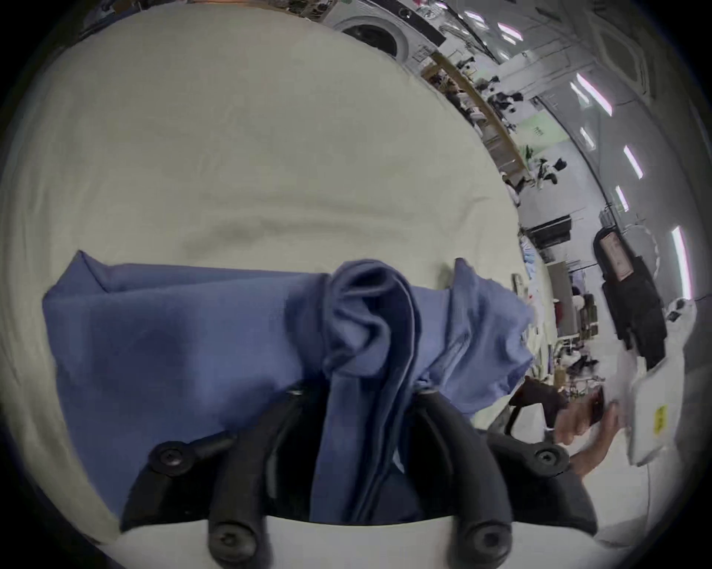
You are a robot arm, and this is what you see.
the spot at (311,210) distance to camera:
12.9 cm
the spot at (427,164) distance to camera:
26.2 cm
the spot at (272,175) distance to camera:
11.3 cm
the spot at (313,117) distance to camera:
14.7 cm
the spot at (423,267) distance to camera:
20.0 cm
